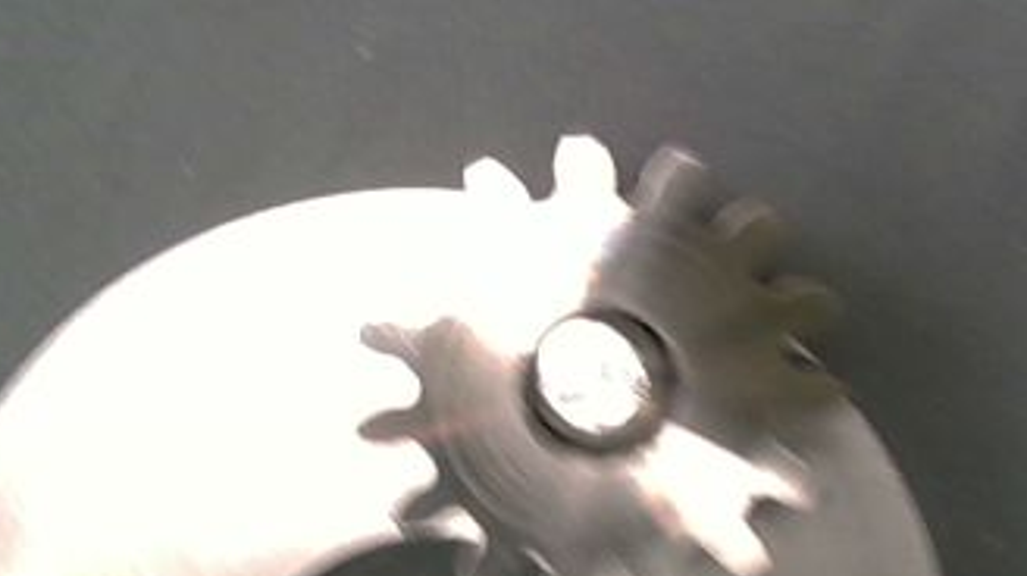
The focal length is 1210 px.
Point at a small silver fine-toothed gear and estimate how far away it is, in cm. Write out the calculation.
Location: (621, 380)
Edges: (469, 301), (794, 509)
Size in the image = √((794 − 469)² + (509 − 301)²) = 386 px
Actual size ≈ 3.9 cm
Distance = focal length × actual size ÷ size in the image = 1210 × 3.9 ÷ 386 = 12.2 cm
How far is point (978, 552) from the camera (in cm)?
16.4
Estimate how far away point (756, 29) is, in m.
0.155
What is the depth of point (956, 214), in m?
0.159
